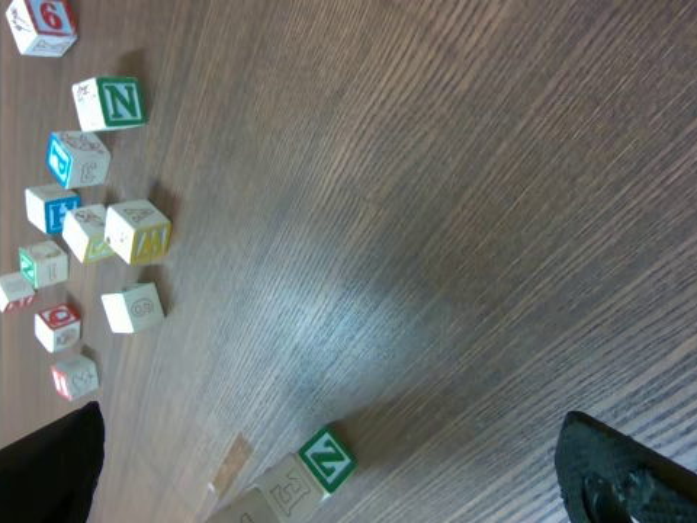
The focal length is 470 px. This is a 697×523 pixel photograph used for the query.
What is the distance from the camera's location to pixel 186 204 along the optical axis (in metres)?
0.306

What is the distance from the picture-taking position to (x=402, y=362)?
0.242m

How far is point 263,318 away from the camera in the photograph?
293 mm

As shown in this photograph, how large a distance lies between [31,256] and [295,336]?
0.949 feet

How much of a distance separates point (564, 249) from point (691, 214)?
0.134 ft

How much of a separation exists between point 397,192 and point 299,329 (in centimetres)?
10.7

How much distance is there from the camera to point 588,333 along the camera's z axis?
7.34 inches

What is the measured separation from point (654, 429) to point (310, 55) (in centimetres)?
21.5

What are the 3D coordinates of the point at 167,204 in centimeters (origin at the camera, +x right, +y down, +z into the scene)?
(-12.4, -3.9, 31.7)

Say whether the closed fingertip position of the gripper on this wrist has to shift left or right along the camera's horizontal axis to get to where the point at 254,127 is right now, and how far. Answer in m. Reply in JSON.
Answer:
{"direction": "left", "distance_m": 0.047}

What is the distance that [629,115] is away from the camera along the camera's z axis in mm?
160

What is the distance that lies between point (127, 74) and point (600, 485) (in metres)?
0.335

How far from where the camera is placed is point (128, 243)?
0.304 meters

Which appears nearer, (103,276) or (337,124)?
(337,124)

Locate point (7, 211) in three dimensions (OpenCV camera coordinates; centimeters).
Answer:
(-36.3, -5.3, 48.4)

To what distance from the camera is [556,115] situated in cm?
17.2

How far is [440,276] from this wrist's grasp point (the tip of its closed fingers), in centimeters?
13.2

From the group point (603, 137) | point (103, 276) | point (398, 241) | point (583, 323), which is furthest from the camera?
point (103, 276)

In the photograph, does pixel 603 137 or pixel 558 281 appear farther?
pixel 558 281

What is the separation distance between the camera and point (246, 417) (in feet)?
1.094

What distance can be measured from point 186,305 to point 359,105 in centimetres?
20.1

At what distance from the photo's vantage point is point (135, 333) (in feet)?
1.288

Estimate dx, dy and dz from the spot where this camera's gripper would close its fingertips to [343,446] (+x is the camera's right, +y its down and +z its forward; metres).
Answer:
(0.001, 0.075, 0.183)

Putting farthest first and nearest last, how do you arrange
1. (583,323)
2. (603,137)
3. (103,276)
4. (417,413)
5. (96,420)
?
(103,276) → (417,413) → (583,323) → (603,137) → (96,420)

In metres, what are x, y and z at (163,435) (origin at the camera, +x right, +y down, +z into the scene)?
(-0.165, 0.155, 0.413)

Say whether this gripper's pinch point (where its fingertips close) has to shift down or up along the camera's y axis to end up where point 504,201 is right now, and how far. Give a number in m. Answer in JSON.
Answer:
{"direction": "up", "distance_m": 0.059}

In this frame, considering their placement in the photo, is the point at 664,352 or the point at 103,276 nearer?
the point at 664,352
